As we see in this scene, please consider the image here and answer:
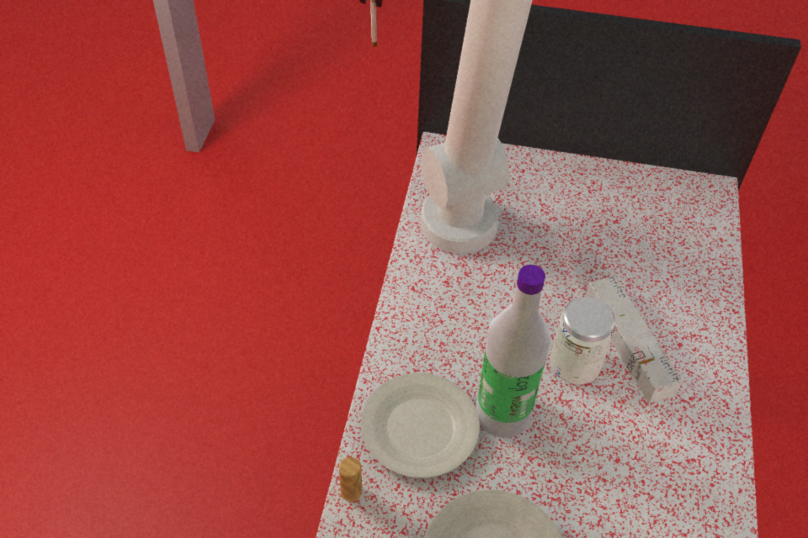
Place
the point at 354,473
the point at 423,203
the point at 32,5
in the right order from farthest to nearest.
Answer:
the point at 32,5 > the point at 423,203 > the point at 354,473

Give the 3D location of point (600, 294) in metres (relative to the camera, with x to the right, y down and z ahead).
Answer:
(0.287, 0.038, 1.333)

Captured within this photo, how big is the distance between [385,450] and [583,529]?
26.9 cm

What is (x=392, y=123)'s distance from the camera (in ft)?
9.044

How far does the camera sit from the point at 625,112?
1.485 metres

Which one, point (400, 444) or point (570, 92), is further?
point (570, 92)

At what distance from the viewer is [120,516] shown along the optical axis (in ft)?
6.387

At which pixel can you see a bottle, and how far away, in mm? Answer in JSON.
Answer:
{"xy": [514, 359], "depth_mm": 1078}

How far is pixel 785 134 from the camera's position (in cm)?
276.3

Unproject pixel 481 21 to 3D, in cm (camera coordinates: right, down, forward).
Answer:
(9.2, -29.4, 108.1)

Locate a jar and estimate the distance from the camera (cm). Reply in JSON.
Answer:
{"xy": [582, 340], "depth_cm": 119.6}

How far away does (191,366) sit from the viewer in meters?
2.191

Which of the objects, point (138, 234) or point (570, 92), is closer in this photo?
point (570, 92)

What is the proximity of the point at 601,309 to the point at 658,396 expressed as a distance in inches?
6.04

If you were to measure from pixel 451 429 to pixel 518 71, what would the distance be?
1.960 ft

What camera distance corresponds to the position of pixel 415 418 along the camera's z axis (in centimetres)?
123.3

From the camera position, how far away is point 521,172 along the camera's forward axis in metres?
1.542

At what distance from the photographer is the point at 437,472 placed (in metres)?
1.171

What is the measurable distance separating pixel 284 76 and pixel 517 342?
6.591ft
